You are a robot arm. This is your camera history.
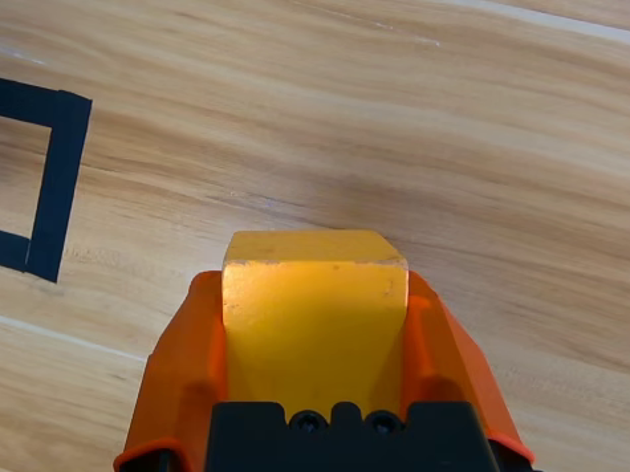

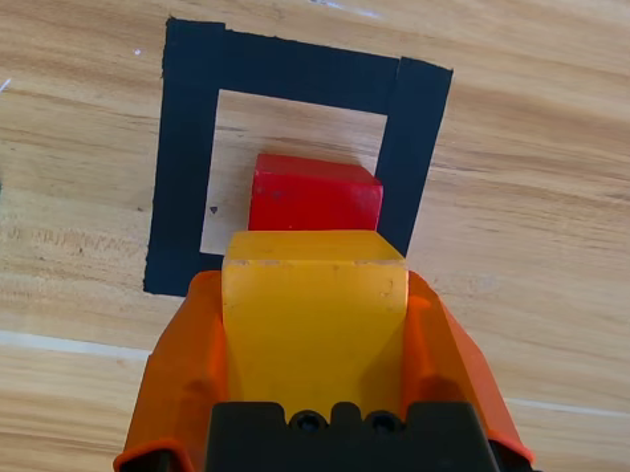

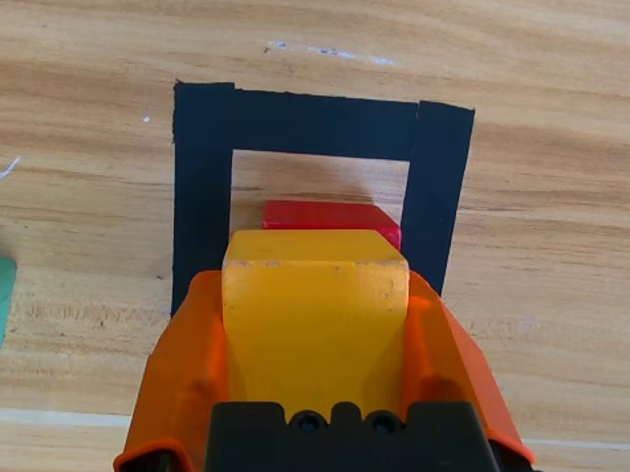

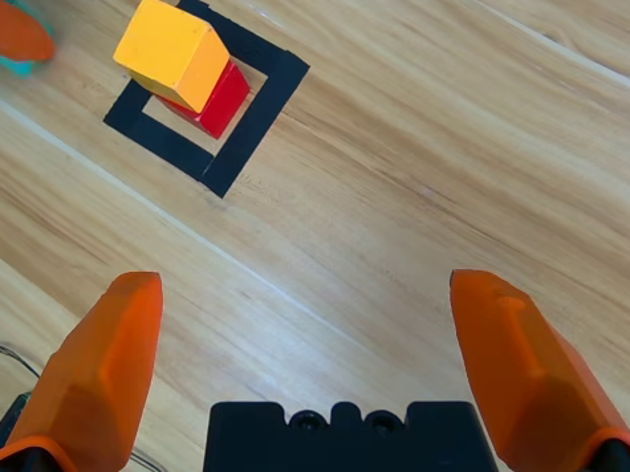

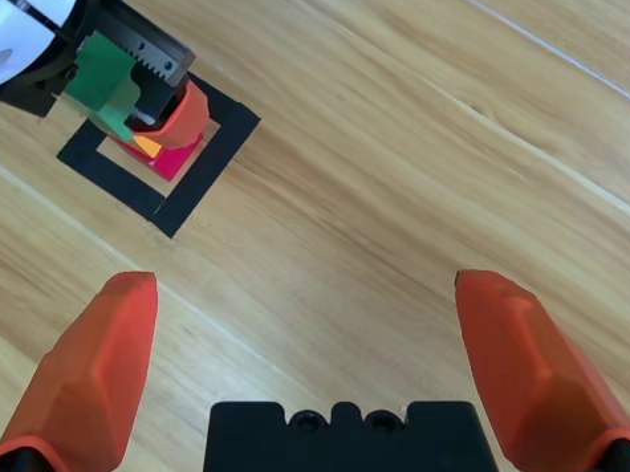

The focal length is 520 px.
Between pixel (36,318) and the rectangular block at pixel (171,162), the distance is 14 cm.
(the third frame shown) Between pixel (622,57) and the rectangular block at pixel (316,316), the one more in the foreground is the rectangular block at pixel (316,316).
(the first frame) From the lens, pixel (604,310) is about 26 cm away.
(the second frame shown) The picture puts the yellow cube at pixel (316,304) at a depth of 12 cm.
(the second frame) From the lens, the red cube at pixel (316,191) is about 16 cm away.
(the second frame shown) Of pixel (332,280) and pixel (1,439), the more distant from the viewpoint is pixel (1,439).
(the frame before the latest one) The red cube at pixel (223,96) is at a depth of 31 cm.
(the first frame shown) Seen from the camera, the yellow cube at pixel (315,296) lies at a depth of 12 cm.
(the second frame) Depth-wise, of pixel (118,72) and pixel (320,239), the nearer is pixel (320,239).
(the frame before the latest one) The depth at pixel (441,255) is 32 cm.
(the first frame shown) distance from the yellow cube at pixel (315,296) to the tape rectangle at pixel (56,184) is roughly 21 cm
